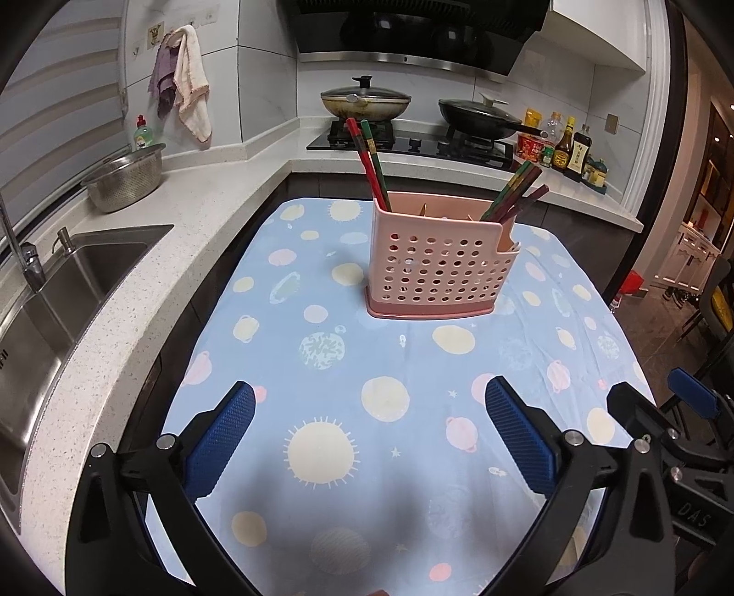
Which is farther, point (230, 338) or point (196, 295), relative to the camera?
point (196, 295)

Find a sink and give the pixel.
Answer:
(83, 275)

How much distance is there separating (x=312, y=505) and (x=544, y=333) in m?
0.366

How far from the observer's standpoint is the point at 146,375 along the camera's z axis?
23.6 centimetres

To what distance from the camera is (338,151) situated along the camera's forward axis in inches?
29.72

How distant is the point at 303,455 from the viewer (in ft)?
0.735

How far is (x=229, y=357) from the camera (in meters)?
0.291

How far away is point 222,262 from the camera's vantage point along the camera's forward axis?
1.378 feet

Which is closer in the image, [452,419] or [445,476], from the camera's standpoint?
[445,476]

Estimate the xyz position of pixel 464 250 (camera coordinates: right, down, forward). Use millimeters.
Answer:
(107, -52, 295)

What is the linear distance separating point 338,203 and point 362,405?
16.59 inches

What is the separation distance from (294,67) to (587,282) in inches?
51.39

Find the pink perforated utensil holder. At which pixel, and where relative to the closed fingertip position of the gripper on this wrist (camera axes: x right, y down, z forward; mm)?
(436, 271), offset (79, -65, 183)

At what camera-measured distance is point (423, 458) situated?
0.755 feet

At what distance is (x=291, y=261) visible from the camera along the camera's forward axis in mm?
429

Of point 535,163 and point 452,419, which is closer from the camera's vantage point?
point 452,419

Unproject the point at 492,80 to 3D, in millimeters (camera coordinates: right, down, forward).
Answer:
(542, -948, 866)

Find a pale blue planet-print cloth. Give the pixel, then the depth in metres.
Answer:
(404, 358), 0.315 metres

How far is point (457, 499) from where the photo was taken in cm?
19.9

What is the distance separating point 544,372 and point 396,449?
215 millimetres
